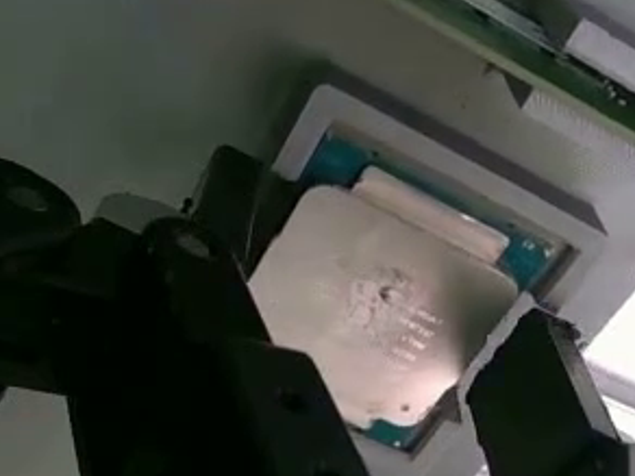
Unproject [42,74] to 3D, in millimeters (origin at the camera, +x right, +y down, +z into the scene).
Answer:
(-47, -28, 151)

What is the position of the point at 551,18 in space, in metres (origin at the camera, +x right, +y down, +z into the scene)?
(0.035, -0.033, 0.133)

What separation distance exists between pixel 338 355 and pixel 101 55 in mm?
67

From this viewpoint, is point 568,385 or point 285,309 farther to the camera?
point 285,309

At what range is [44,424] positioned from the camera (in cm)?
18.6

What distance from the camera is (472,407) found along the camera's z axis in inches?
5.75

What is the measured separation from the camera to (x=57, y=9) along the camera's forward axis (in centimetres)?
14.6

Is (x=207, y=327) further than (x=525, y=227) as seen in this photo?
No

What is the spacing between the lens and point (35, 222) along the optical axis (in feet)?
0.328

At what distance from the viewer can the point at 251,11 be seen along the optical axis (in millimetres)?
145

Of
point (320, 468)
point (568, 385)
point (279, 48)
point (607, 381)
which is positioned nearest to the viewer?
point (320, 468)

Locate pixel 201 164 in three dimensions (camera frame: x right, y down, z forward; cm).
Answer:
(-2.1, -1.3, 15.7)

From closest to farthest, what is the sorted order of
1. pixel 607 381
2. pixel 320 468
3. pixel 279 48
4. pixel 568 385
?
1. pixel 320 468
2. pixel 568 385
3. pixel 279 48
4. pixel 607 381

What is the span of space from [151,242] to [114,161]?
0.166 ft

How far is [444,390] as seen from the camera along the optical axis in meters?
0.161

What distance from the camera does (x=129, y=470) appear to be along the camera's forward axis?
0.318 ft

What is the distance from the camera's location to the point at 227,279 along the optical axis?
10.9cm

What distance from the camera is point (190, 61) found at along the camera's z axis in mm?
149

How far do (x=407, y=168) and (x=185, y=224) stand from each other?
4.4 centimetres

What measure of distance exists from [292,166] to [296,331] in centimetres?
3.1

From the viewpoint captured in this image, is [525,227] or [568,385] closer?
[568,385]

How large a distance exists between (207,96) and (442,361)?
0.064 meters

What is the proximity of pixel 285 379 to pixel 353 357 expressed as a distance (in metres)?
0.071
